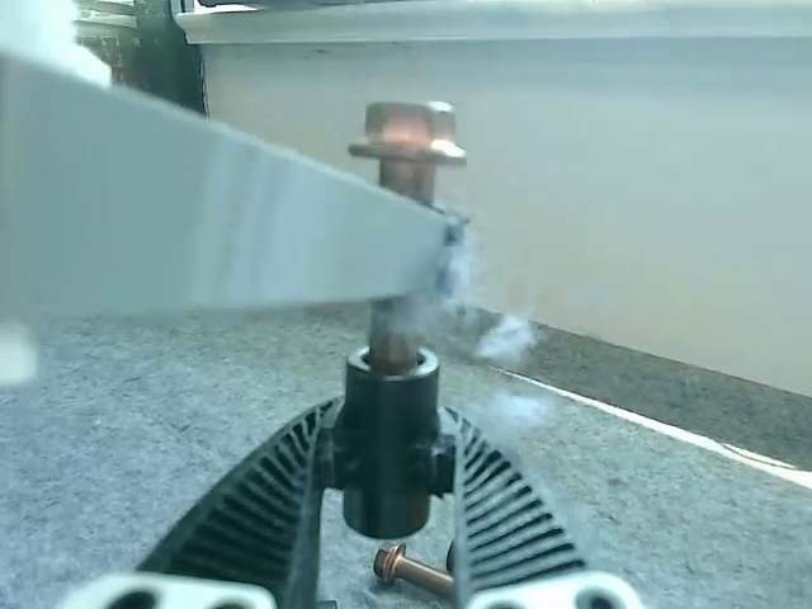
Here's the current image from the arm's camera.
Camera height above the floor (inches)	9
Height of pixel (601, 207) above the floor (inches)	5
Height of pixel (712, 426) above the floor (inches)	0
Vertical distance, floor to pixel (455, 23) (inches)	10
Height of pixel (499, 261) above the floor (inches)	2
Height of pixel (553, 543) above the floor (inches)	6
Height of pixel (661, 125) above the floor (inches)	7
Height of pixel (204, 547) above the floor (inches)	6
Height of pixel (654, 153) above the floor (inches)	6
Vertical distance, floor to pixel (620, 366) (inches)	0
